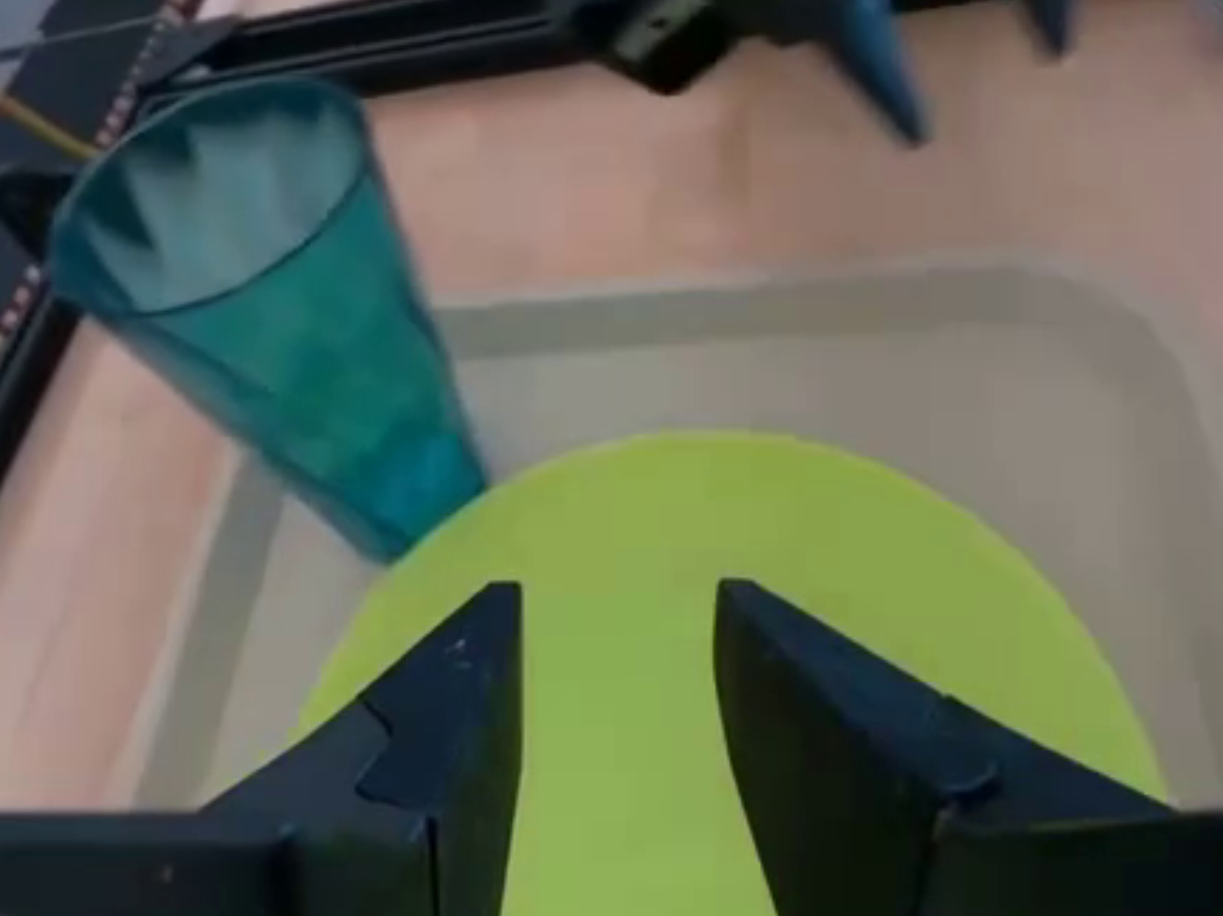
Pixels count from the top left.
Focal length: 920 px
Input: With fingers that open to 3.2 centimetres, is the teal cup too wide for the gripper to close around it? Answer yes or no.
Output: yes
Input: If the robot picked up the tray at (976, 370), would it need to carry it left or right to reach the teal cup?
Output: left
